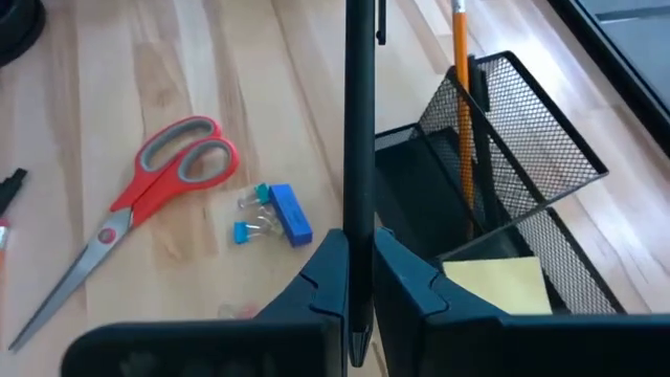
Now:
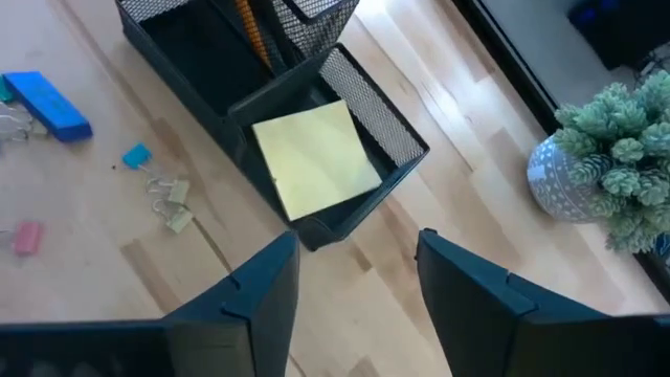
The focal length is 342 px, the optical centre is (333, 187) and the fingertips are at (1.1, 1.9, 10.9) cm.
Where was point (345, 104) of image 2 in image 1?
[539, 261]
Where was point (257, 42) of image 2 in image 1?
[468, 193]
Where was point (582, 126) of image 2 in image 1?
out of view
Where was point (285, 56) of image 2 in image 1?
[487, 207]
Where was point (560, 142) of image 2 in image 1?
out of view
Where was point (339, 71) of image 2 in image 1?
[541, 230]
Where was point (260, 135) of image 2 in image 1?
[447, 271]
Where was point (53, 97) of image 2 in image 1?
[295, 209]
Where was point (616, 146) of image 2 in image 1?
out of view
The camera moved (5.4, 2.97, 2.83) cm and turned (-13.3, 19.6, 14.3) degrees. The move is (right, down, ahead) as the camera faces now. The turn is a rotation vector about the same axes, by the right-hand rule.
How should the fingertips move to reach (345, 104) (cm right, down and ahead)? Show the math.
Same point in image 1: (539, 261)
Lens distortion: small
Corrected for the turn = (539, 261) rotated by (13.3, -19.6, -14.3) degrees = (403, 144)
Shift in x = 403 - 345 = 58 px
Pixels from centre = 403 - 333 = 70 px
Depth = (focal length * move right - pixels from centre * move ahead) / shift = (342 * 5.4 - 70 * 2.83) / 58 = (1846.8 - 198.1) / 58 = 1648.7 / 58 = 28.4 cm
Right of the camera = (x - centre x) * depth / focal length = (345 - 333) * 28.4 / 342 = 1.0 cm
Down from the camera = (y - centre y) * depth / focal length = (104 - 187) * 28.4 / 342 = -6.9 cm
From the fingertips = (right, down, depth) - fingertips = (1.0, -6.9, 28.4) - (1.1, 1.9, 10.9) = (-0.1, -8.8, 17.5) cm
Is that point where the fingertips would close? no
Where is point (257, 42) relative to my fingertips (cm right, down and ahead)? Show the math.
Same point in image 1: (468, 193)
Lens distortion: small
Corrected for the turn = (468, 193) rotated by (13.3, -19.6, -14.3) degrees = (335, 97)
Shift in x = 335 - 257 = 78 px
Pixels from centre = 335 - 333 = 2 px
Depth = (focal length * move right - pixels from centre * move ahead) / shift = (342 * 5.4 - 2 * 2.83) / 78 = (1846.8 - 5.66) / 78 = 1841.14 / 78 = 23.6 cm
Right of the camera = (x - centre x) * depth / focal length = (257 - 333) * 23.6 / 342 = -5.2 cm
Down from the camera = (y - centre y) * depth / focal length = (42 - 187) * 23.6 / 342 = -10.0 cm
From the fingertips = (right, down, depth) - fingertips = (-5.2, -10.0, 23.6) - (1.1, 1.9, 10.9) = (-6.3, -11.9, 12.7) cm
Is that point where the fingertips would close? no
